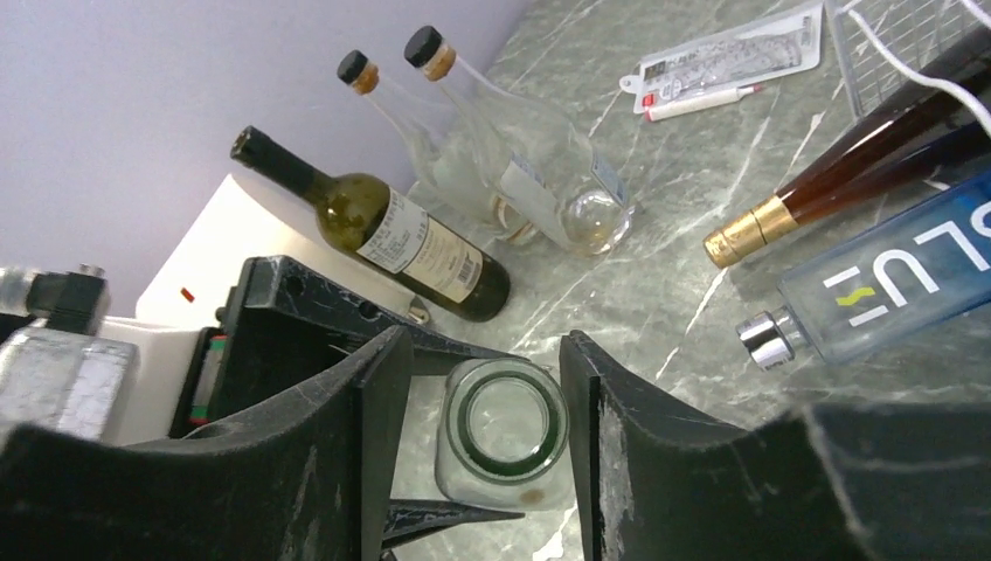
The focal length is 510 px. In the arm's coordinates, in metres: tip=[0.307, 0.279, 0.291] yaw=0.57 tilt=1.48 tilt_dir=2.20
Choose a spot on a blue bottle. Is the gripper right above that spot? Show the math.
Blue bottle: pixel (899, 279)
Going straight down, the gripper lands at: (746, 493)
Offset right in the image ≈ 0.121 m
Offset up in the image ≈ 0.082 m
Image right, in the arm's axes = (cos(yaw), sin(yaw)) = (cos(0.57), sin(0.57)) = (0.842, 0.540)
Image up, in the arm's axes = (-sin(yaw), cos(yaw)) = (-0.540, 0.842)
Move = offset right × image right + offset up × image up = 0.121 × (0.842, 0.540) + 0.082 × (-0.540, 0.842) = (0.058, 0.134) m
Goal = tip + move = (0.307, 0.279) + (0.058, 0.134) = (0.365, 0.413) m
Distance to move = √(0.058² + 0.134²) = 0.146 m
Lined up (within 0.02 m)? 0.146 ≥ 0.02, so no
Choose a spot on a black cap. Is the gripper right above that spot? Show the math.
Black cap: pixel (424, 43)
Going straight down, the gripper lands at: (746, 493)
Offset right in the image ≈ -0.072 m
Offset up in the image ≈ 0.248 m
Image right, in the arm's axes = (cos(yaw), sin(yaw)) = (cos(0.57), sin(0.57)) = (0.842, 0.540)
Image up, in the arm's axes = (-sin(yaw), cos(yaw)) = (-0.540, 0.842)
Move = offset right × image right + offset up × image up = -0.072 × (0.842, 0.540) + 0.248 × (-0.540, 0.842) = (-0.195, 0.170) m
Goal = tip + move = (0.307, 0.279) + (-0.195, 0.170) = (0.112, 0.449) m
Distance to move = √((-0.195)² + 0.170²) = 0.259 m
Lined up (within 0.02 m)? 0.259 ≥ 0.02, so no
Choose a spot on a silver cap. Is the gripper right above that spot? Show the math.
Silver cap: pixel (759, 332)
Going straight down, the gripper lands at: (746, 493)
Offset right in the image ≈ 0.046 m
Offset up in the image ≈ 0.079 m
Image right, in the arm's axes = (cos(yaw), sin(yaw)) = (cos(0.57), sin(0.57)) = (0.842, 0.540)
Image up, in the arm's axes = (-sin(yaw), cos(yaw)) = (-0.540, 0.842)
Move = offset right × image right + offset up × image up = 0.046 × (0.842, 0.540) + 0.079 × (-0.540, 0.842) = (-0.004, 0.091) m
Goal = tip + move = (0.307, 0.279) + (-0.004, 0.091) = (0.303, 0.370) m
Distance to move = √((-0.004)² + 0.091²) = 0.091 m
Lined up (within 0.02 m)? 0.091 ≥ 0.02, so no
